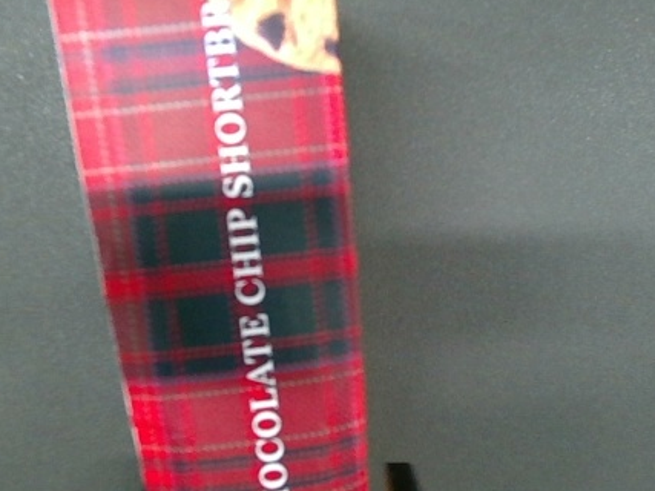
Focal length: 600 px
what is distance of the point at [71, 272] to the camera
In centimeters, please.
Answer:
I'd estimate 17.1 cm.
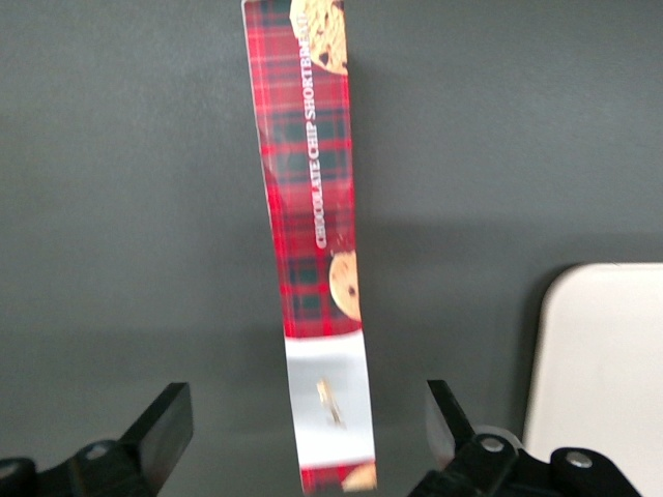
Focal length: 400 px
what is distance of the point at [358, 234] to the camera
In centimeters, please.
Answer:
I'd estimate 26.8 cm.
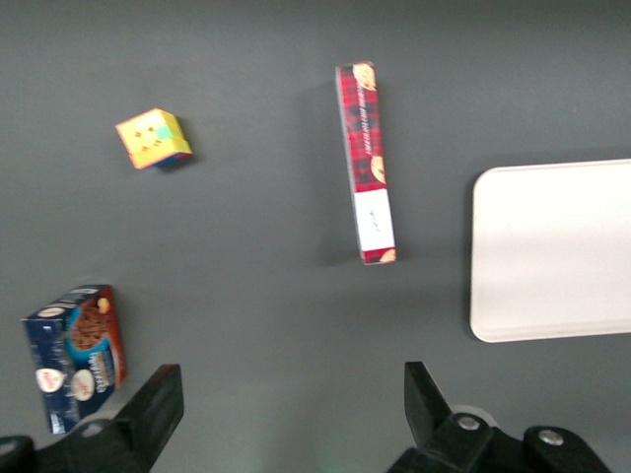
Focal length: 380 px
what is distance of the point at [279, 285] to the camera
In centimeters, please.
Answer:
I'd estimate 57.3 cm.
